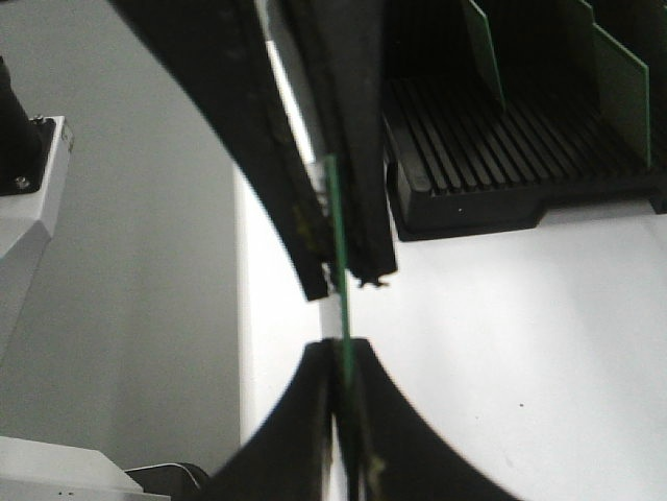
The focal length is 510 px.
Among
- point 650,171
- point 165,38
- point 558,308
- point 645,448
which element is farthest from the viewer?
point 650,171

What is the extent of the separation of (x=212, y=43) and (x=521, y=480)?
25.0 centimetres

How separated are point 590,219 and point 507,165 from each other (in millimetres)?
72

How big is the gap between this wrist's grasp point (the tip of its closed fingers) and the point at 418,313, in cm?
19.9

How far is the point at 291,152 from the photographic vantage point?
89 mm

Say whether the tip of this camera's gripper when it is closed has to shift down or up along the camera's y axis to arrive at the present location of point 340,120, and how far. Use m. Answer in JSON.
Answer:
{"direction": "up", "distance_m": 0.053}

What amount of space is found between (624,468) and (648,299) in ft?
0.359

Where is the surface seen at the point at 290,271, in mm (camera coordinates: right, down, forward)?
(-26, 21, 326)

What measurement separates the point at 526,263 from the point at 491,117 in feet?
0.376

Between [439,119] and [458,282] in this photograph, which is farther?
[439,119]

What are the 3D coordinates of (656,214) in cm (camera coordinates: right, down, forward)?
(22.5, -1.7, 35.8)

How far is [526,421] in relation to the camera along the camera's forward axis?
0.269 m

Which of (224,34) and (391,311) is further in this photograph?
(391,311)

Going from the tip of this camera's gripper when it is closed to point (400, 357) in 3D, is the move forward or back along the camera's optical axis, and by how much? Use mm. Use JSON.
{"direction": "forward", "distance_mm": 174}

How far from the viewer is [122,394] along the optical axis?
102.9 centimetres

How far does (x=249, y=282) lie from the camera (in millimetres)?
322

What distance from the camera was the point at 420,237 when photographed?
0.341 meters

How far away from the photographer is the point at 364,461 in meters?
0.071

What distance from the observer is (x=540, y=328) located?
303 millimetres

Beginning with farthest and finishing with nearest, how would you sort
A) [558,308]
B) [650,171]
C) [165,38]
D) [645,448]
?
[650,171] > [558,308] > [645,448] > [165,38]

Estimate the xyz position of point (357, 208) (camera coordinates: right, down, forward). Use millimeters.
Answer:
(5, -6, 98)

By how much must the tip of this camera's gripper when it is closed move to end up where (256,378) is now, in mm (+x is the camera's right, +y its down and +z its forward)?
(-43, 44, 165)

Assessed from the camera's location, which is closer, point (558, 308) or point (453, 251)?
point (558, 308)

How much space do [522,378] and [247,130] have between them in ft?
0.814

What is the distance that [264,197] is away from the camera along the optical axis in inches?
3.67

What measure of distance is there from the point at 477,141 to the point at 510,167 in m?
0.033

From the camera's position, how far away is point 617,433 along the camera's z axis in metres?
0.265
